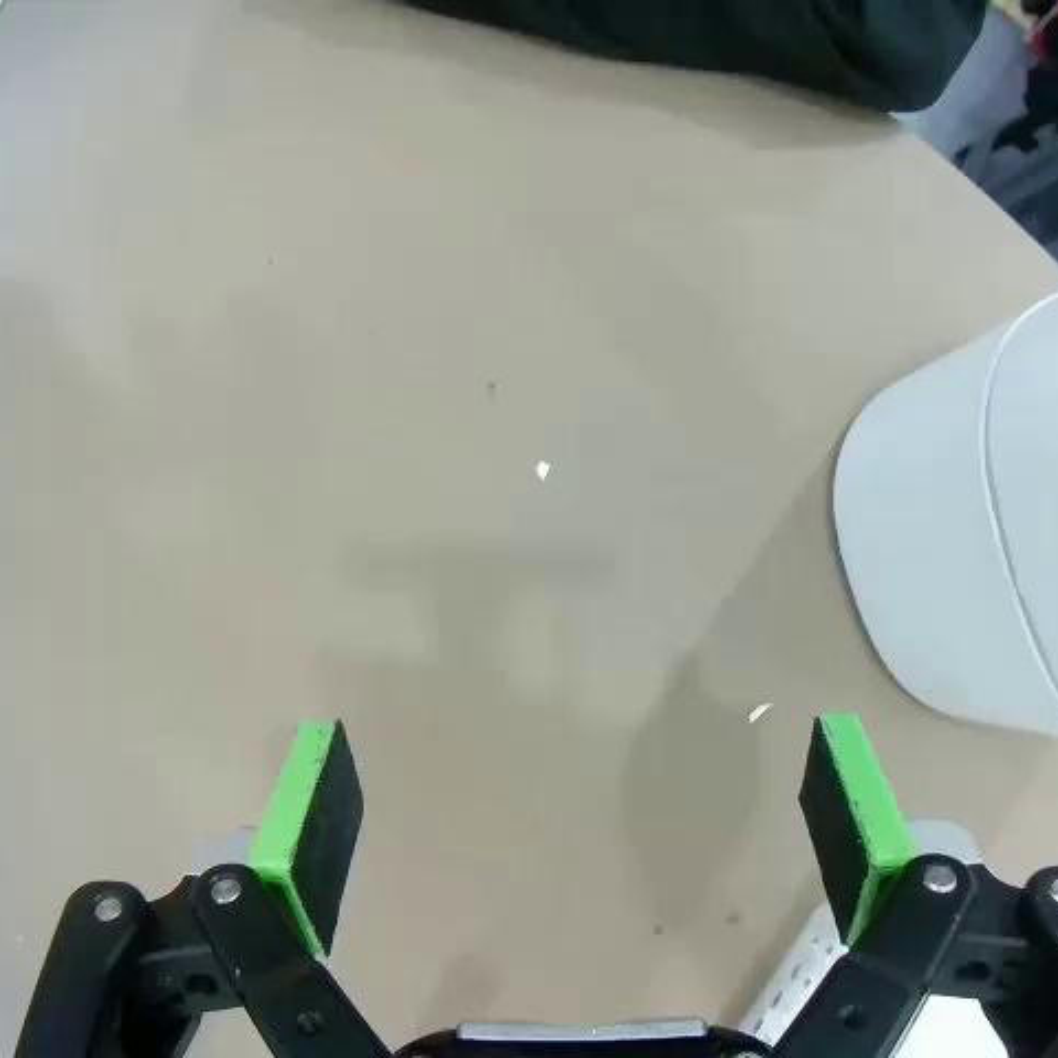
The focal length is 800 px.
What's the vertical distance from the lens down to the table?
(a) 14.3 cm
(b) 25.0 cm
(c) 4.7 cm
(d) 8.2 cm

b

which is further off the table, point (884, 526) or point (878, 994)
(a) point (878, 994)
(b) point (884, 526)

a

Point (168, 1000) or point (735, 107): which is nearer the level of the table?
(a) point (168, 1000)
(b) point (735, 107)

b

